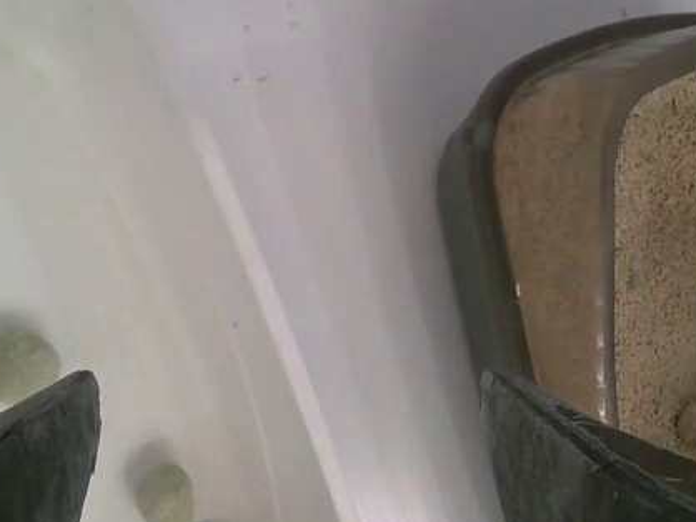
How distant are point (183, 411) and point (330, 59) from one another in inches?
7.71

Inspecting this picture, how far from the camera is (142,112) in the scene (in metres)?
0.253

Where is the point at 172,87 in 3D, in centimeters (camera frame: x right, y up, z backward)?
(-6.2, 6.1, -22.9)

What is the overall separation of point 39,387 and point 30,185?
8.7 cm

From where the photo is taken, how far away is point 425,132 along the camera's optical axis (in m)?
0.374

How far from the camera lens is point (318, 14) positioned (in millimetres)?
347

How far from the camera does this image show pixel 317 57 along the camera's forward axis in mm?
345

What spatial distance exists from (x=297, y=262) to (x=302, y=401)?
10.2 centimetres

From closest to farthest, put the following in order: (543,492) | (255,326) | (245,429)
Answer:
1. (543,492)
2. (255,326)
3. (245,429)

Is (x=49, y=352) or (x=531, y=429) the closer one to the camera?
(x=531, y=429)

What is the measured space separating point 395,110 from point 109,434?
0.739 ft

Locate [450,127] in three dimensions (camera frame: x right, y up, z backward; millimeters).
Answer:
(58, 76, -383)

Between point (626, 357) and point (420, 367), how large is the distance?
0.494 feet

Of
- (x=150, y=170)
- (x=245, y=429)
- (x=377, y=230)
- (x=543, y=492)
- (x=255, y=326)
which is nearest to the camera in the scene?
(x=543, y=492)

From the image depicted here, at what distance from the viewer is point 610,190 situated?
0.285 metres

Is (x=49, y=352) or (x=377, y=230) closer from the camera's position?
(x=49, y=352)

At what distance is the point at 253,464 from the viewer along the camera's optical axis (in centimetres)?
30.2

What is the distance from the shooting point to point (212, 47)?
1.046 ft

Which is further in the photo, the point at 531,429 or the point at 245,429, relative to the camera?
the point at 245,429

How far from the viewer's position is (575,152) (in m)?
0.290

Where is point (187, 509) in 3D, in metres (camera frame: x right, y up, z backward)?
(-0.075, -0.116, -0.292)

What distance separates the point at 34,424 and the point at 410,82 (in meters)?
0.306

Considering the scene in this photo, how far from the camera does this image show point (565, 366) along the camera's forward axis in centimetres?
30.3
